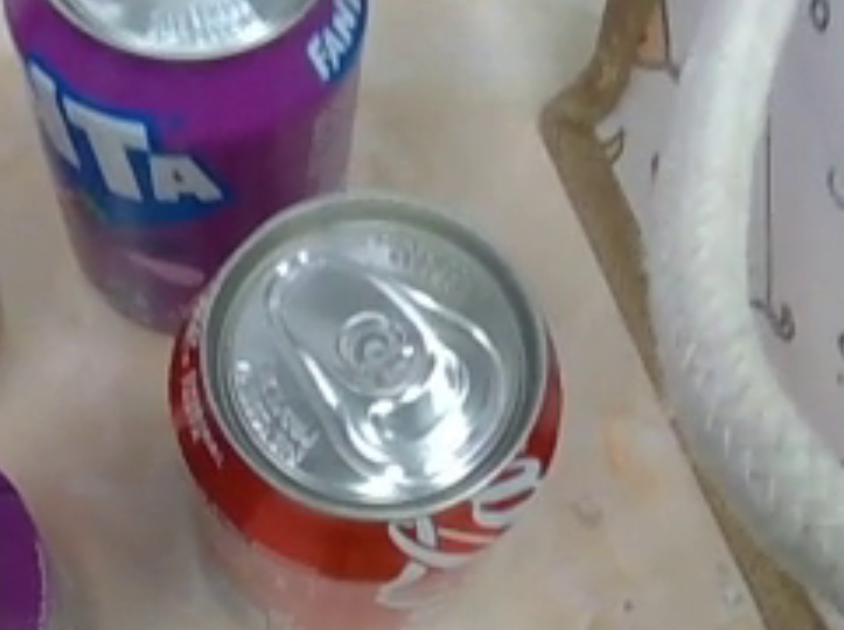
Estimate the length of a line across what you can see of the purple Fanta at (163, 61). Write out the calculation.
Real size ~ 6.3 cm
Edges: (28, 99), (369, 5)
Size in pixels = sqrt((369 - 28)**2 + (99 - 5)**2) = 354 px
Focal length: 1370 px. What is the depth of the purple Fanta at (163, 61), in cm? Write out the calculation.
Depth = focal length * real size / size in pixels = 1370 * 6.3 / 354 = 24.4 cm
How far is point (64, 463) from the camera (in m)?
0.321
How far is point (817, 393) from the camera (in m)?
0.261
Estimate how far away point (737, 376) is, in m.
0.120
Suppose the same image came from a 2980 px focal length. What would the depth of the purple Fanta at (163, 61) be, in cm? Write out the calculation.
Depth = focal length * real size / size in pixels = 2980 * 6.3 / 354 = 53.0 cm
